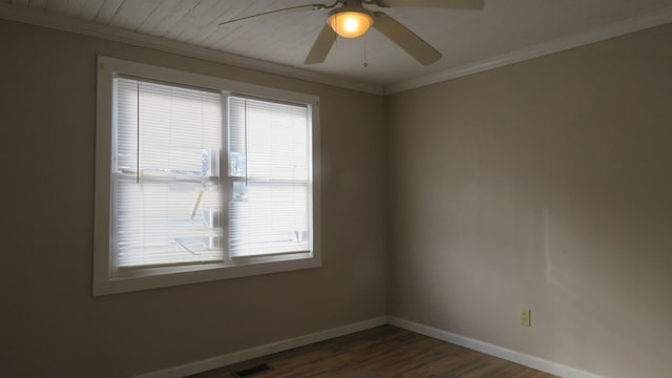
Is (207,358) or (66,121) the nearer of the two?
(66,121)

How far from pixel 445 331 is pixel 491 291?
2.15ft

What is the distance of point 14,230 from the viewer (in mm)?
2682

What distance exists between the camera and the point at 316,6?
1.98 meters

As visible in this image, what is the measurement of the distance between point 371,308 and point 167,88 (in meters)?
2.87

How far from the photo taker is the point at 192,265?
3.37 m

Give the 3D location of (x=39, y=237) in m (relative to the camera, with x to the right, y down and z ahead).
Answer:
(-1.89, 0.31, 2.76)

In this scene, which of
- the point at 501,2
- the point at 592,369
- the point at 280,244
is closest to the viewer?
the point at 501,2

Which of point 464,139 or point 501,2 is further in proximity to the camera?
point 464,139

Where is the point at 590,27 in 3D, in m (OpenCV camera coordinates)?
(1.79, -1.13, 3.04)

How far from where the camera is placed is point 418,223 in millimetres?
4371

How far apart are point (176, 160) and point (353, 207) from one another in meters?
1.81

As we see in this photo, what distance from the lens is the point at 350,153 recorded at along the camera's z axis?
4.39 meters

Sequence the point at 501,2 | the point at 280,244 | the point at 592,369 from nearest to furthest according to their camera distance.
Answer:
the point at 501,2 < the point at 592,369 < the point at 280,244

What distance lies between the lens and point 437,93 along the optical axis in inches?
165

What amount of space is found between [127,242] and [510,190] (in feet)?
9.88

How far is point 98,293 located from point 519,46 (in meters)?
3.59

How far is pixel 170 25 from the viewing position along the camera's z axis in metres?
2.97

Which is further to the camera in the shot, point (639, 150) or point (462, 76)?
point (462, 76)

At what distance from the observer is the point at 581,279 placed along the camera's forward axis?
3.17m

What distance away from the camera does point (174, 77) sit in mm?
3293

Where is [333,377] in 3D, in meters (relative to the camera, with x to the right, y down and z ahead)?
(-0.02, 1.42, 3.26)

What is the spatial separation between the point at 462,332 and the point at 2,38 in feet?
13.5
